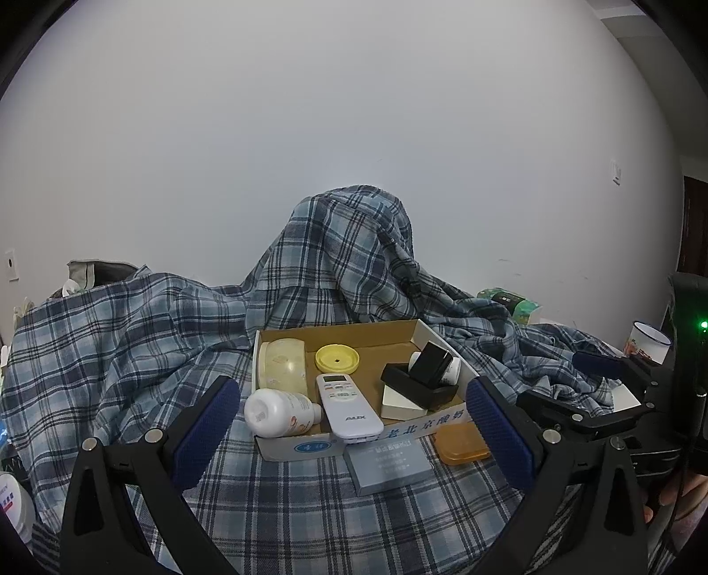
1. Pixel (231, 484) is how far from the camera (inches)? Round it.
7in.
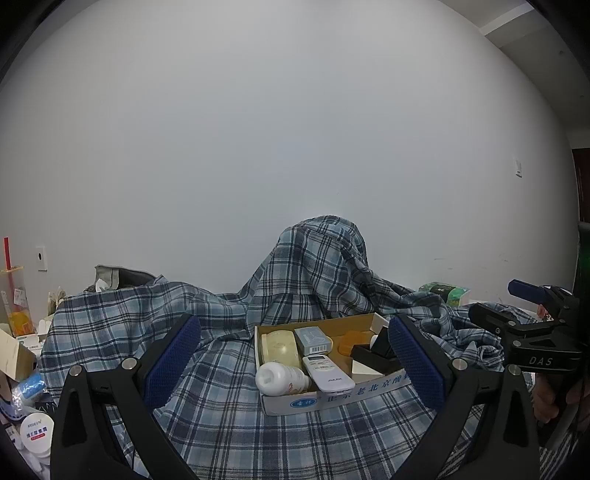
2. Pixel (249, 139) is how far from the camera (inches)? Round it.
20in.
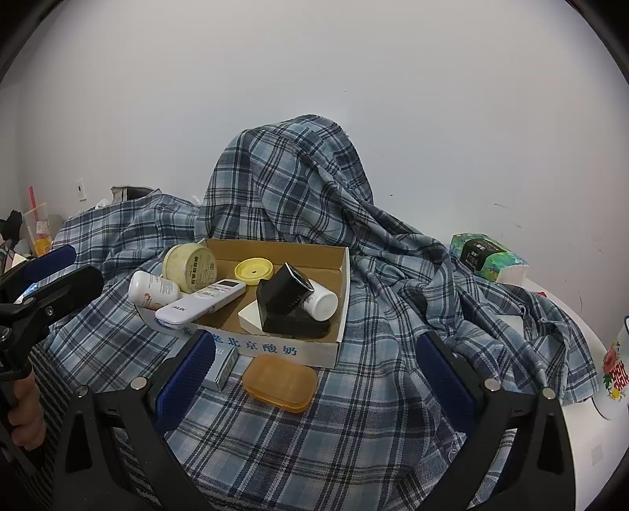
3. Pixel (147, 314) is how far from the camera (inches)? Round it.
9in.
